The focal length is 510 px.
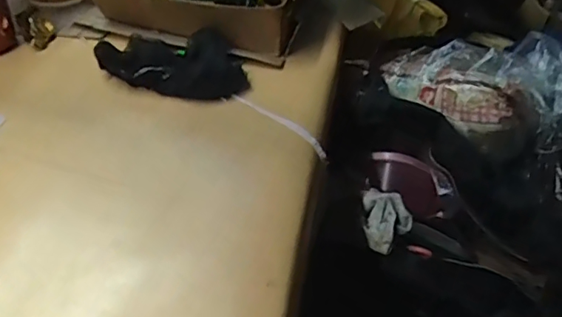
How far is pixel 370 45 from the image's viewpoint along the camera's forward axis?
690mm

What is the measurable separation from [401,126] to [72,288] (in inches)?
15.57

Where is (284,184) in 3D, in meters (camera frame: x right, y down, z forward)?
(0.003, 0.022, 0.423)

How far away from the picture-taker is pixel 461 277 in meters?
0.557

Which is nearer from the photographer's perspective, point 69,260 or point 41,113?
point 69,260

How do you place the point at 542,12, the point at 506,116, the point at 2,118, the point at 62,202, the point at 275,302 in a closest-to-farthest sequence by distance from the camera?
the point at 275,302, the point at 62,202, the point at 2,118, the point at 506,116, the point at 542,12

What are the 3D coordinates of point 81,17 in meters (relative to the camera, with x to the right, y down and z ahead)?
(-0.229, -0.162, 0.593)

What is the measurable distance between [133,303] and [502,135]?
440 mm

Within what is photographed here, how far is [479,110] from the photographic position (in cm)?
57.4

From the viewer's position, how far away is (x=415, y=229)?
2.049 feet

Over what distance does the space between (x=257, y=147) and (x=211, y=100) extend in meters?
0.086

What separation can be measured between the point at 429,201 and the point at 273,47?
0.263m

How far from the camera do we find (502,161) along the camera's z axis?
584 mm

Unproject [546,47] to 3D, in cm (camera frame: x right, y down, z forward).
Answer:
(29.0, -12.1, 56.1)

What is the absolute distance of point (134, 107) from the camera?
49.2cm

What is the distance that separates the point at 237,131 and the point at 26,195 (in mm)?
180

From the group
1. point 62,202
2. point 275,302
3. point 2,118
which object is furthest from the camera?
point 2,118

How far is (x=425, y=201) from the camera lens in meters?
0.624

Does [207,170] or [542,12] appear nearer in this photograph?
[207,170]

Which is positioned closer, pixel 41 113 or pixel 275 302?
pixel 275 302

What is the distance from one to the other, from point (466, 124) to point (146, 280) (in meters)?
0.407

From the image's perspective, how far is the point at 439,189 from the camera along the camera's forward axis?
1.986 feet

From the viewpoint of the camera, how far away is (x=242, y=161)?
442mm
